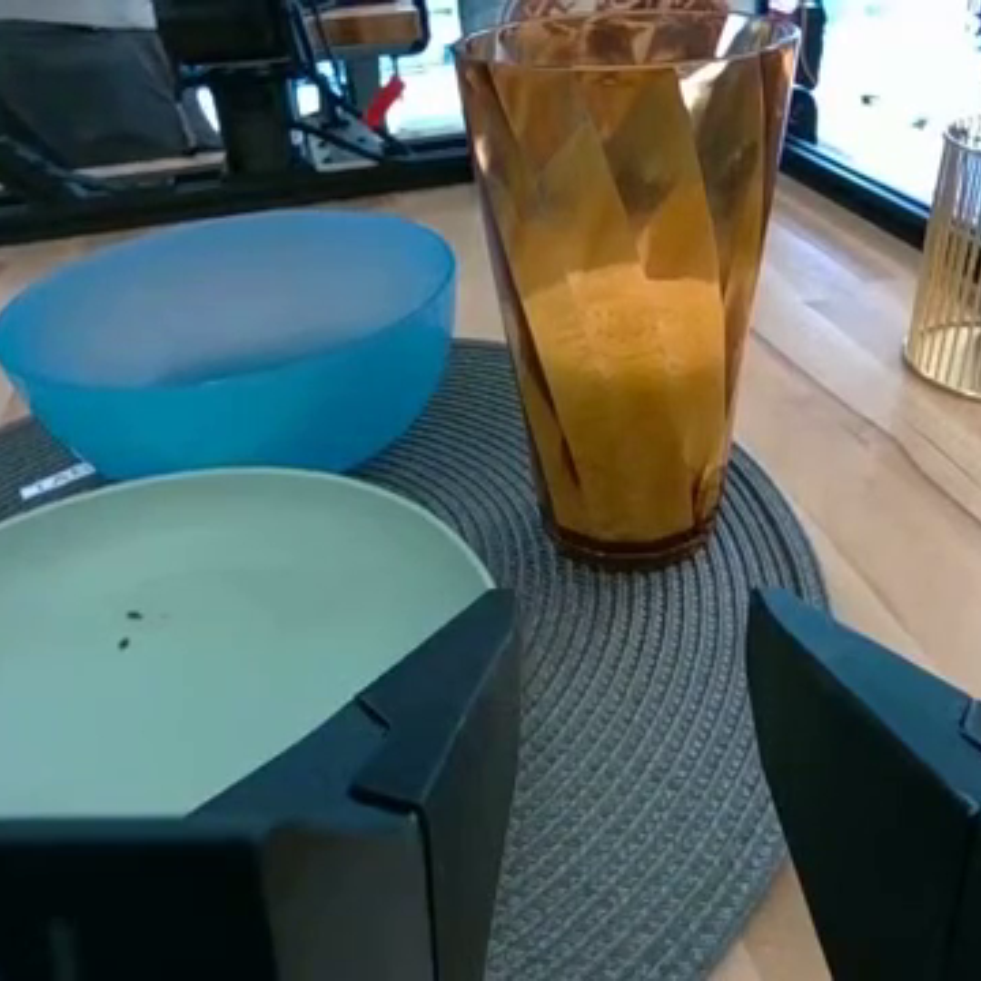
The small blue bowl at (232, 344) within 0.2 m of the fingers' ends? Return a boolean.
False

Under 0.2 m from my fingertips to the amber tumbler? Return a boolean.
True

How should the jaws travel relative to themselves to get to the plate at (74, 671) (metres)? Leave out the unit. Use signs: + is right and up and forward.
[-0.162, -0.088, +0.133]

